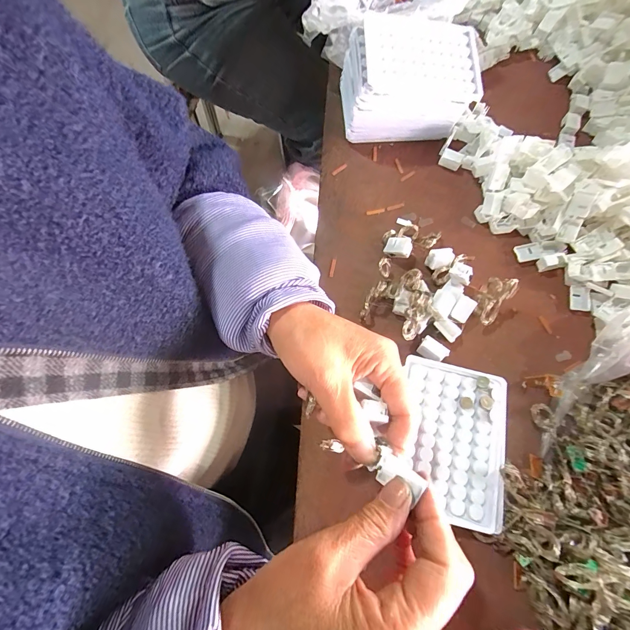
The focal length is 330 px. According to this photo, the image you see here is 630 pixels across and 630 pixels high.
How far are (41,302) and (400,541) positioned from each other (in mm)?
261

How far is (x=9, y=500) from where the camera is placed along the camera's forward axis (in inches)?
6.64

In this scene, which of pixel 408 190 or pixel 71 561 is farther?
pixel 408 190

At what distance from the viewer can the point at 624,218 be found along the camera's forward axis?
0.354m

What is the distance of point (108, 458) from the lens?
0.730ft

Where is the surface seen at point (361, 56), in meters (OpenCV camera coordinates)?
(0.052, -0.286, 0.366)

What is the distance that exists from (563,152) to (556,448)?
1.073 ft

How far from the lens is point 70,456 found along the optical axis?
19.9 cm

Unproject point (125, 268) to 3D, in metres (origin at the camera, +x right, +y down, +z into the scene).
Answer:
(-0.117, -0.028, 0.203)

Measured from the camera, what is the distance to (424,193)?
1.310 feet

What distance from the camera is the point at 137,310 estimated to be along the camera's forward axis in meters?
0.220

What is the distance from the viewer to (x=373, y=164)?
41.5 cm

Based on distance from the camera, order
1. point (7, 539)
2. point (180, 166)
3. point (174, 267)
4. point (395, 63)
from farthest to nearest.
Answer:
point (395, 63)
point (180, 166)
point (174, 267)
point (7, 539)

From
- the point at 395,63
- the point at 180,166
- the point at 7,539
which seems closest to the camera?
the point at 7,539

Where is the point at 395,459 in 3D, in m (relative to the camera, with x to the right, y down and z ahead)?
(0.050, 0.090, 0.207)

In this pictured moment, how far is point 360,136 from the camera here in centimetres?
40.6

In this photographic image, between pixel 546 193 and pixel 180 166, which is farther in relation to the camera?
pixel 546 193

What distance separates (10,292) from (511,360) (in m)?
0.407

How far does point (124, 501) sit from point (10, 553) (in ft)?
0.210

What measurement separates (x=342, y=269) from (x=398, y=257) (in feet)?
0.212

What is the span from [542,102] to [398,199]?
0.286 meters

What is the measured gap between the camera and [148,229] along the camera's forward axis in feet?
0.688

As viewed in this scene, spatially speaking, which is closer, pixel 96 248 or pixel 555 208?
pixel 96 248
